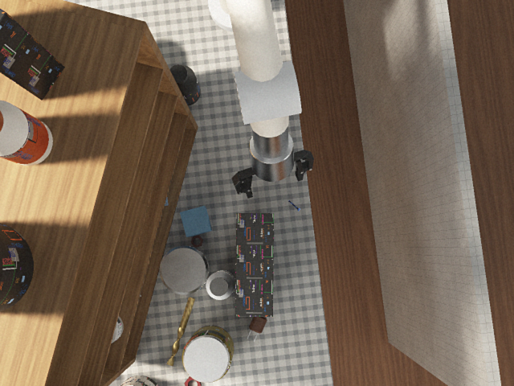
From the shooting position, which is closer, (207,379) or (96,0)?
(207,379)

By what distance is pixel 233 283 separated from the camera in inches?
53.26

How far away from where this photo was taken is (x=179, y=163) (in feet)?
4.779

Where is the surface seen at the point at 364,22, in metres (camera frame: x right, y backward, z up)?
(0.273, -2.085, 0.434)

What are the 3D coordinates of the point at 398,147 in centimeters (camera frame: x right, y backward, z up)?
(31.5, -182.2, 10.1)

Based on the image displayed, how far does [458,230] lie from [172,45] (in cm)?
60.1

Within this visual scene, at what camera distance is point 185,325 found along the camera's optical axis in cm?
143.7

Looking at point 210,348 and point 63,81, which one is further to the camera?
point 210,348

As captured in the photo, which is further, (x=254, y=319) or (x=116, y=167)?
(x=254, y=319)

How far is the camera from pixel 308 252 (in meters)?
1.455

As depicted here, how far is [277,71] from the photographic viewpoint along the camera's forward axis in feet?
3.591

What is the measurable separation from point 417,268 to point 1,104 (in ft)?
4.139

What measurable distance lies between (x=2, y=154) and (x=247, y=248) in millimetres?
590

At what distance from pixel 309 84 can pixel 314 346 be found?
1126 millimetres

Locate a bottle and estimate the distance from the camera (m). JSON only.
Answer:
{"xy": [186, 83], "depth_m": 1.343}

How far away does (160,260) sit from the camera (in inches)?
56.89

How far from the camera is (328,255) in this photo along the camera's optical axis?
2368mm

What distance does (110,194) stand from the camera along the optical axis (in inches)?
37.26
